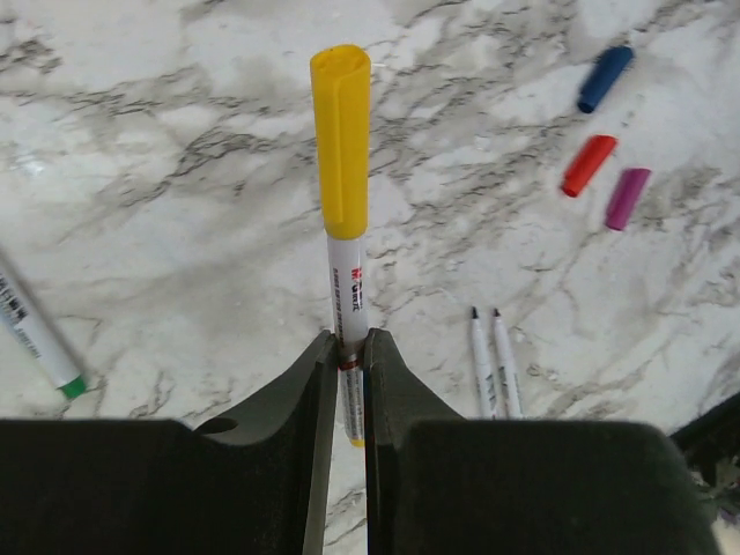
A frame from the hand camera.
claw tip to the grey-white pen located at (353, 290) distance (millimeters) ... 31
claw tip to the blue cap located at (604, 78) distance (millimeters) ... 221
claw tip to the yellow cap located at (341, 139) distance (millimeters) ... 73
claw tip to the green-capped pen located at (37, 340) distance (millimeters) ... 130
